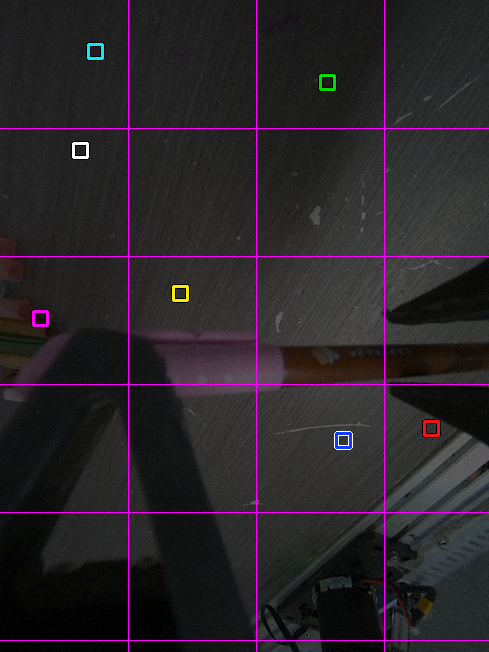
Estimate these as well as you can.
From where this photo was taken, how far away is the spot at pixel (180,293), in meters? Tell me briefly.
0.210m.
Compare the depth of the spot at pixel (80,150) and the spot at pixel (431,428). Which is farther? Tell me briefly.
That would be the spot at pixel (431,428).
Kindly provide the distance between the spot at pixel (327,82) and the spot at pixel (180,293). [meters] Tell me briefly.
About 0.149m.
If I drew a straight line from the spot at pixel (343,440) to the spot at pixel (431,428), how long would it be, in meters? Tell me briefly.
roughly 0.071m
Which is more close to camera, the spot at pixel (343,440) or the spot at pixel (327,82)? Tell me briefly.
Should be the spot at pixel (327,82).
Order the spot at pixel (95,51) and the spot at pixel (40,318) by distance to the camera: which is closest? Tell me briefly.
The spot at pixel (95,51) is in front.
